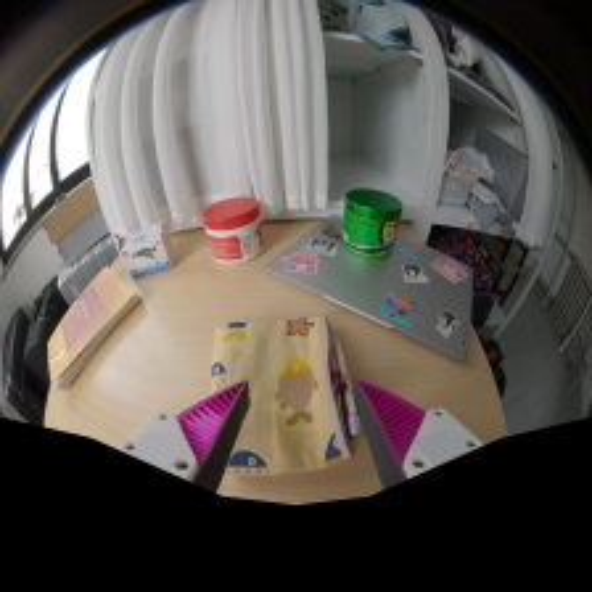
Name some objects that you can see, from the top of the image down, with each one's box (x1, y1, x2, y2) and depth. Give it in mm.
1. clear plastic bag: [439, 148, 494, 206], 375 mm
2. gray storage box: [439, 174, 470, 206], 428 mm
3. green jar: [344, 188, 402, 259], 304 mm
4. white tub with red lid: [204, 196, 264, 264], 331 mm
5. silver laptop: [264, 217, 473, 359], 294 mm
6. cardboard box: [116, 225, 174, 278], 350 mm
7. yellow folded cloth: [211, 317, 359, 476], 200 mm

